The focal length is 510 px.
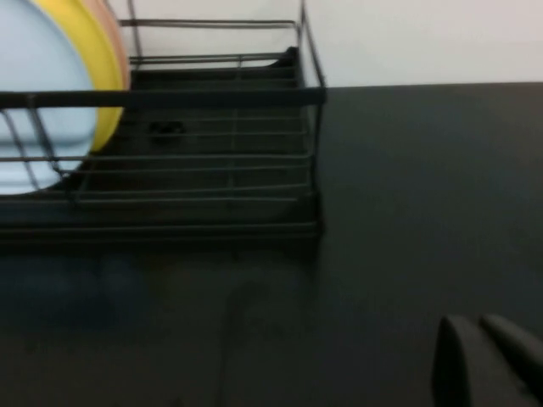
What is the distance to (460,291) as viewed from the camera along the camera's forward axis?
1.237 feet

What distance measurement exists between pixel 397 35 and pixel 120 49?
0.377 m

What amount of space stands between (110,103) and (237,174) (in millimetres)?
160

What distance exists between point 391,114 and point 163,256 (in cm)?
32.0

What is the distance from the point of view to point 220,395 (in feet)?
1.027

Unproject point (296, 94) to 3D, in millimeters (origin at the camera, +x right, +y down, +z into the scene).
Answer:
(18, -82, 352)

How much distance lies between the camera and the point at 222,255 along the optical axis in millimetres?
408

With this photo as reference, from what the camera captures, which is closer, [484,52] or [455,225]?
[455,225]

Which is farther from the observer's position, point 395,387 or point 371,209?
point 371,209

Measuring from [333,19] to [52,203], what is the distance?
1.353 feet

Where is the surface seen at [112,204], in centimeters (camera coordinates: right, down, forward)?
(-13.8, -0.9, 45.2)

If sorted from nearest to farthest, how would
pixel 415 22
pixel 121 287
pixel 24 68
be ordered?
pixel 121 287
pixel 24 68
pixel 415 22

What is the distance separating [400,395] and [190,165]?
292 mm

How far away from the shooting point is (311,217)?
0.438 meters

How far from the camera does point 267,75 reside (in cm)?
68.1

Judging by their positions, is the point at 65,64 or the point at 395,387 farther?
the point at 65,64

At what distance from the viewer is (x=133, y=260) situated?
0.404 m

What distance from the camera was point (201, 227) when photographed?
427 millimetres

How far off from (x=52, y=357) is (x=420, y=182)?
339mm

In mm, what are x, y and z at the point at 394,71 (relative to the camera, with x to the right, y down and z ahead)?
(167, -193, 696)

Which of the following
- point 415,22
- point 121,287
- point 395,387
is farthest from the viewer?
point 415,22

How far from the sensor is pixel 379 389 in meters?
0.317

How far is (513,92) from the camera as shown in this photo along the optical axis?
0.622 meters
